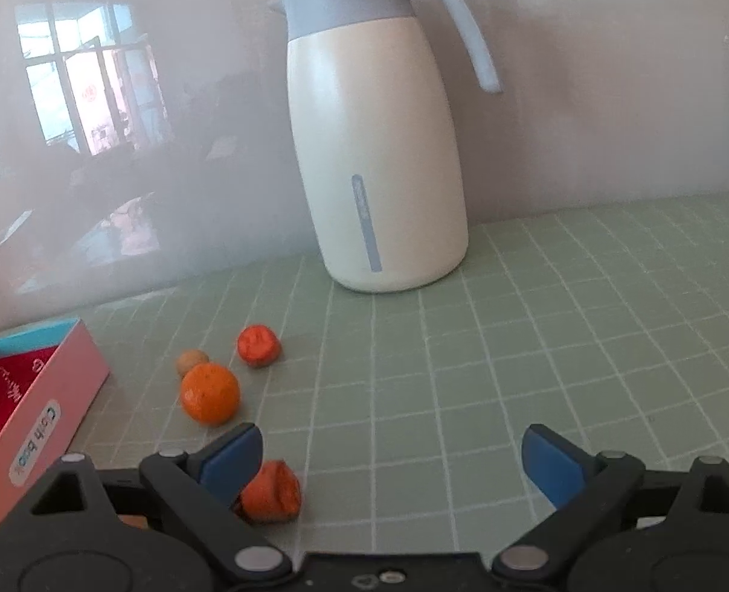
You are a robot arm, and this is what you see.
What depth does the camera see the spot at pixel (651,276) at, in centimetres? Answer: 30.3 centimetres
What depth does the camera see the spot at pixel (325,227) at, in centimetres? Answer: 35.4 centimetres
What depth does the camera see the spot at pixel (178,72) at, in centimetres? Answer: 39.7 centimetres
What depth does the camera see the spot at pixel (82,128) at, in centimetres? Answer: 42.6 centimetres
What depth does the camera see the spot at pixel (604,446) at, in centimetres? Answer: 19.3 centimetres
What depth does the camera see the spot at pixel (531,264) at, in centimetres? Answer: 35.4 centimetres
